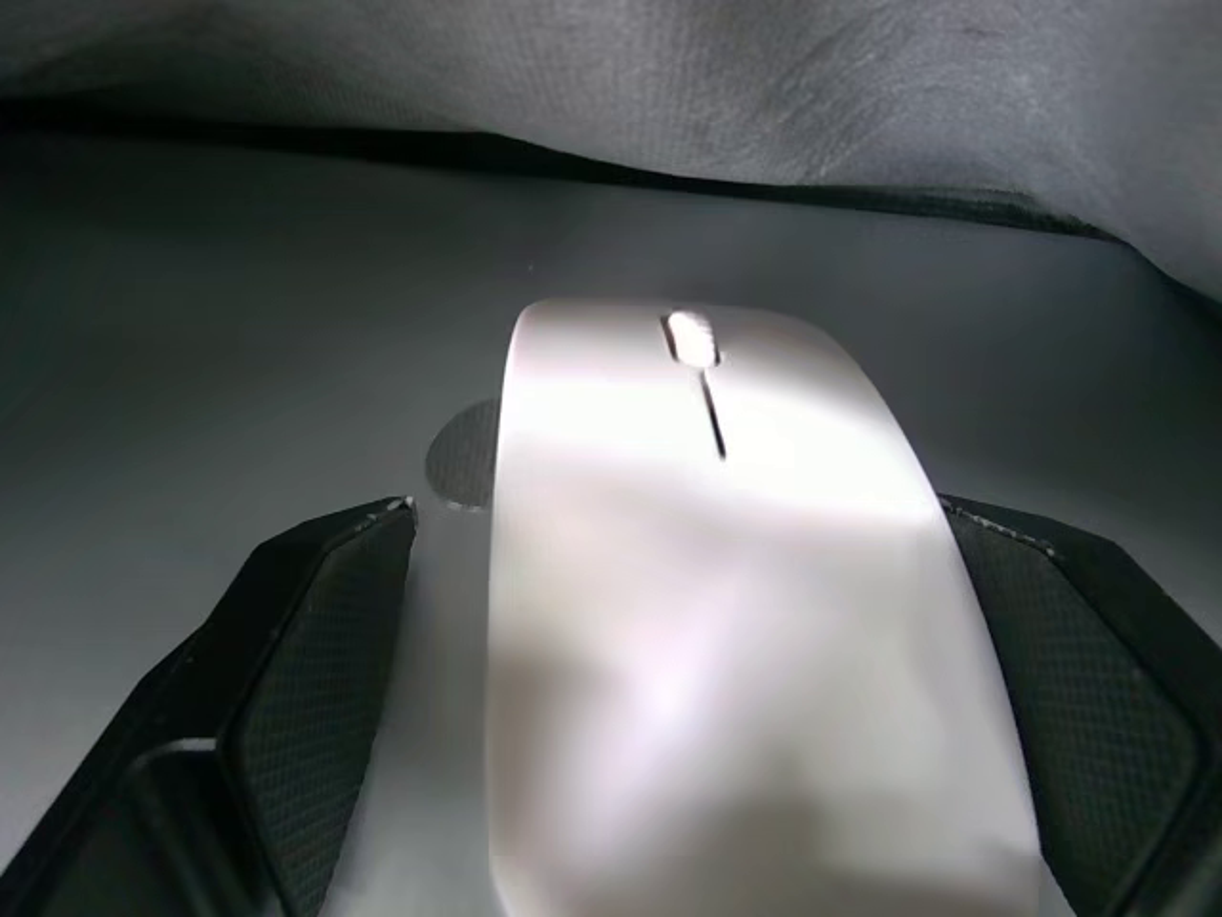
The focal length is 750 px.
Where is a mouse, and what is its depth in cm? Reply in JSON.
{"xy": [749, 715], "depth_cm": 7.3}
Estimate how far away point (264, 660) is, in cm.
6.2
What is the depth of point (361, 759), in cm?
8.0
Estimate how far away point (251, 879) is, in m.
0.06
